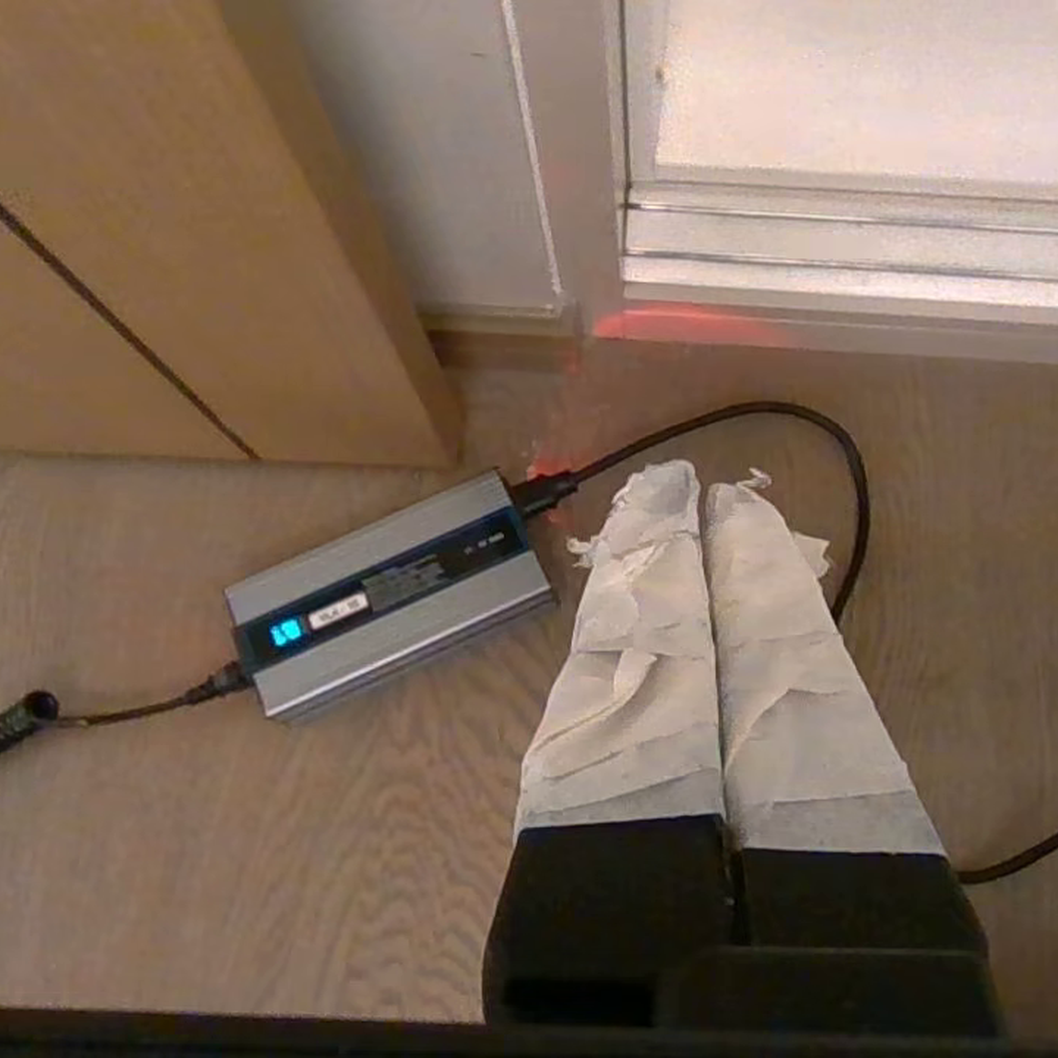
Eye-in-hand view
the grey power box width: 106mm
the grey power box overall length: 220mm
